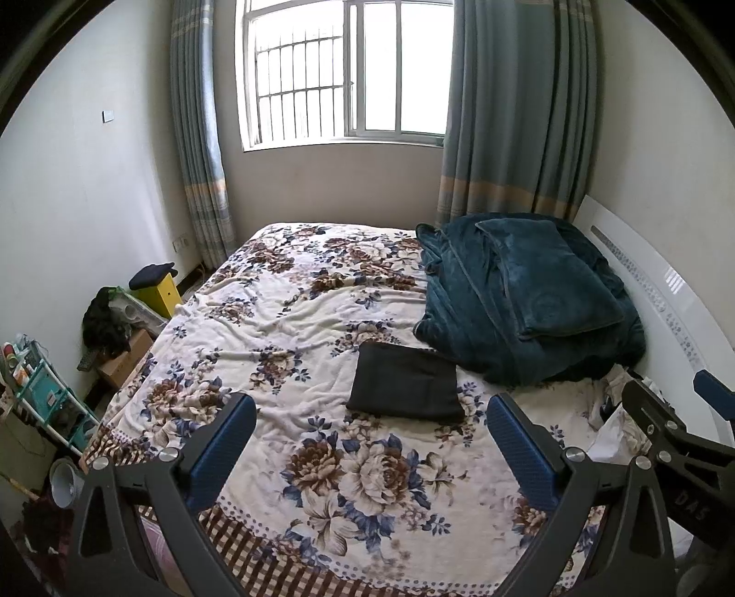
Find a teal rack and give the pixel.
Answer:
(41,396)

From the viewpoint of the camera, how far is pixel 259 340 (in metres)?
0.91

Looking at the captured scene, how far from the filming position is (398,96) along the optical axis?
1.33m

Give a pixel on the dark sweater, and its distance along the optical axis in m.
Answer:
(406, 388), 0.781 m

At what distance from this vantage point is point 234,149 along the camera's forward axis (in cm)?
159.4

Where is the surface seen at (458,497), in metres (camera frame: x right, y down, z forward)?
(0.208, 0.448, 0.549)

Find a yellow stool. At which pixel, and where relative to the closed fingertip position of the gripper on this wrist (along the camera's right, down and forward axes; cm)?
[162,288], offset (-131.7, -18.2, 126.8)

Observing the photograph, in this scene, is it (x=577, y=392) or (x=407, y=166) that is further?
(x=407, y=166)

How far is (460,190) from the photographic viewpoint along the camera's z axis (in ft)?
4.78

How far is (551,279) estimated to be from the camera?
2.634 feet

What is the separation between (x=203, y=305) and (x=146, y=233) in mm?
1023

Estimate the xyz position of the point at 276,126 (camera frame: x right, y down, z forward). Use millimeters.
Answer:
(-705, -1351, 1647)

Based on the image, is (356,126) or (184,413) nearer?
(184,413)

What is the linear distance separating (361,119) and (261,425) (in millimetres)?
1754

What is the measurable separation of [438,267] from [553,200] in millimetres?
981

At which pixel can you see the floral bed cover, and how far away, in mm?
[275, 330], 956 mm

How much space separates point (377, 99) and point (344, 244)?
1.00 metres

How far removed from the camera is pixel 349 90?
1.38 m

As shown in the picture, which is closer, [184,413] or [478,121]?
[184,413]

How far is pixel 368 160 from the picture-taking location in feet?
5.20

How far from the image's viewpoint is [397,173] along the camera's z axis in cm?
161.2
